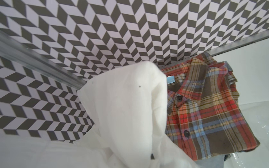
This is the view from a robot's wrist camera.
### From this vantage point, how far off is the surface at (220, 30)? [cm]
Roughly 31.7 cm

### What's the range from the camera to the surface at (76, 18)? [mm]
Roughly 224 mm

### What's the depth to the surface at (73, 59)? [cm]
Roughly 31.6 cm

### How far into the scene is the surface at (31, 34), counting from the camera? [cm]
Roughly 23.3 cm

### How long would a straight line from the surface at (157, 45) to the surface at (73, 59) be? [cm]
Roughly 25.3 cm

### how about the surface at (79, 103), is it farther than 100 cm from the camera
No

